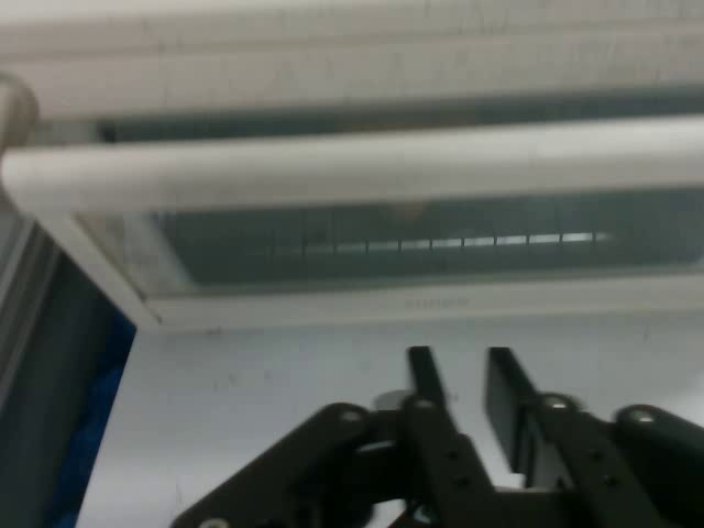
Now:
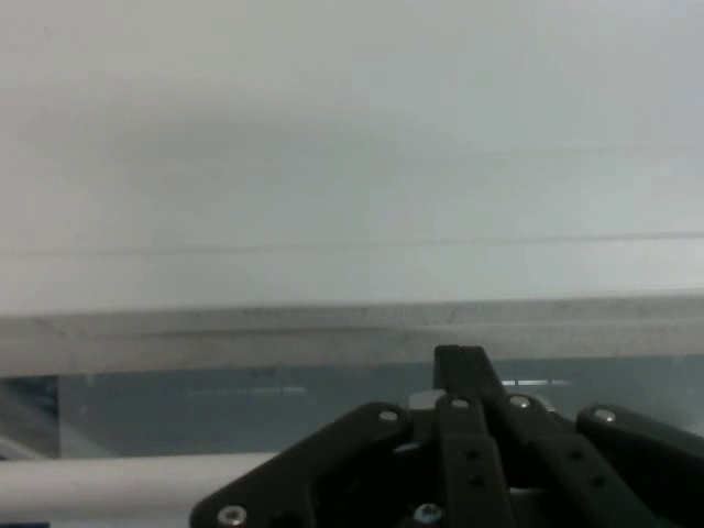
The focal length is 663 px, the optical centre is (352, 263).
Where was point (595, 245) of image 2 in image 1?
out of view
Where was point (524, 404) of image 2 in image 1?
on the gripper
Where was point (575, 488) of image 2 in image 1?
on the gripper
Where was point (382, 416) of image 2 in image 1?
on the gripper
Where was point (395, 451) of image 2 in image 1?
moved
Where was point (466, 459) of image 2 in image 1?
on the gripper
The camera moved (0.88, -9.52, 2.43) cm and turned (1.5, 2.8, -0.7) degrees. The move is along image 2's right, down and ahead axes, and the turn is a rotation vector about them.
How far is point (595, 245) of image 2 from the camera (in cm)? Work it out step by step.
Same point in image 1: out of view, so can't triangulate
Depth: about 21.8 cm
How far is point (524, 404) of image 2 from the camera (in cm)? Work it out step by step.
Same point in image 1: it moves with the camera, so can't triangulate
Depth: about 13.9 cm
